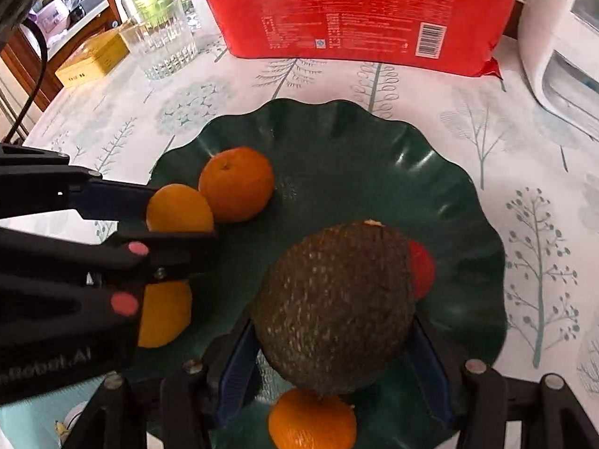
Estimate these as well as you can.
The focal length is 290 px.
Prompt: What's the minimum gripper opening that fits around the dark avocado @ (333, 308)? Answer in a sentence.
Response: In reality, the dark avocado @ (333, 308) is 5.8 cm wide.

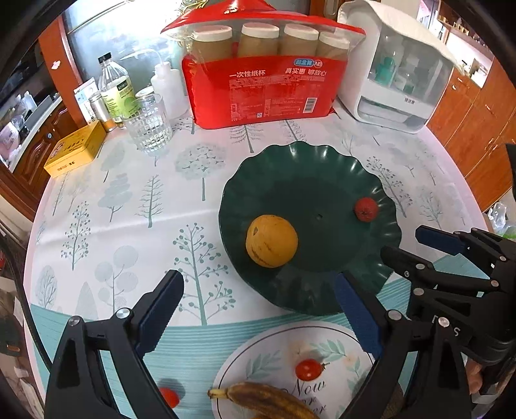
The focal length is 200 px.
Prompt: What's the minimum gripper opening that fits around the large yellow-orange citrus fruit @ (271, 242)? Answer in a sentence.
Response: In reality, the large yellow-orange citrus fruit @ (271, 242) is 5.1 cm wide.

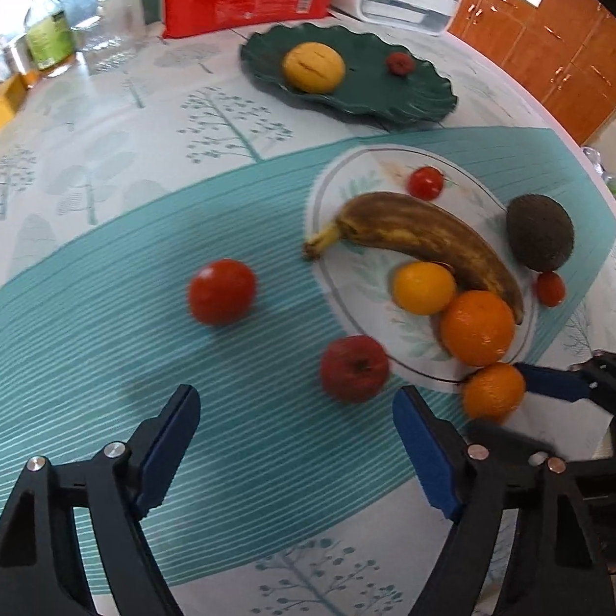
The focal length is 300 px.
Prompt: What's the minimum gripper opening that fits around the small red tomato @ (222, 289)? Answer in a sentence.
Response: In reality, the small red tomato @ (222, 289) is 3.3 cm wide.

